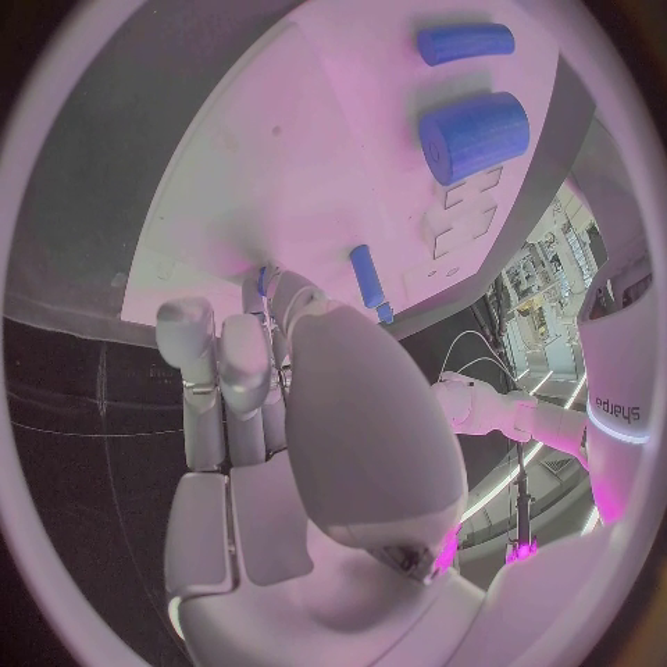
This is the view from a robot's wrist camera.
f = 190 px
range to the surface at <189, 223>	8.5 cm
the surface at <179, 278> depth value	11.8 cm
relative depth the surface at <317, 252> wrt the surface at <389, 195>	3.3 cm
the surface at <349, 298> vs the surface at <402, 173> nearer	The surface at <402, 173>
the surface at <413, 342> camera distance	74.9 cm
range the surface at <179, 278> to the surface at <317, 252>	11.3 cm
